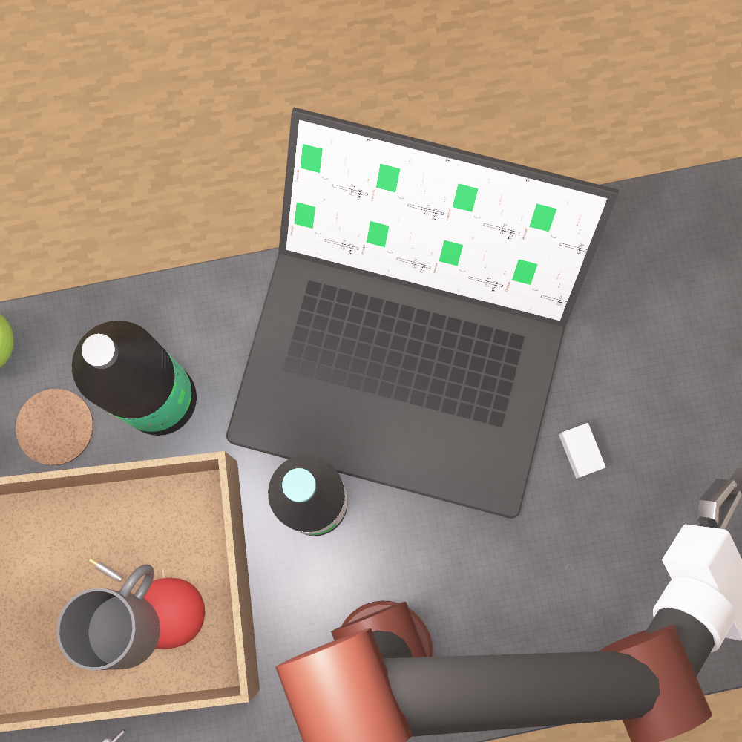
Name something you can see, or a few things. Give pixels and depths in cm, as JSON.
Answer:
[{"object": "plug", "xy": [106, 570], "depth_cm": 133.5}, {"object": "laptop", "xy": [415, 312], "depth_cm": 138.4}]

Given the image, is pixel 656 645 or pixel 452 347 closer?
pixel 656 645

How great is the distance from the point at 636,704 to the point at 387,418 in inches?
17.11

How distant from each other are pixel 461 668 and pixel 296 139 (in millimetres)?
586

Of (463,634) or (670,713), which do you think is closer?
(670,713)

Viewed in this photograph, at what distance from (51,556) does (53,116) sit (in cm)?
131.0

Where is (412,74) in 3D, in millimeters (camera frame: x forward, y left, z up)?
(2411, -86, 608)

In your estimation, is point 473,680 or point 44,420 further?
point 44,420

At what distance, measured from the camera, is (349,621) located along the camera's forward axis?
1.303 meters

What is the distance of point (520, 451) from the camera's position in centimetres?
135.7

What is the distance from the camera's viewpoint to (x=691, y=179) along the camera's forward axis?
1423 millimetres

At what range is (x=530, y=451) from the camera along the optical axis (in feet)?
4.452

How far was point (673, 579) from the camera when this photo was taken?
3.956ft

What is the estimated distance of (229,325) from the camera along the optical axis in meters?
1.394

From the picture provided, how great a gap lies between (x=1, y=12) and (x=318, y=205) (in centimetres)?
143.2

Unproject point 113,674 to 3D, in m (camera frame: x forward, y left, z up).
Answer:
(1.325, 0.290, -0.342)

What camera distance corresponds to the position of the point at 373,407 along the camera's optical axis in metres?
1.366

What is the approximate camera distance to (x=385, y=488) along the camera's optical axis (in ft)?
4.469
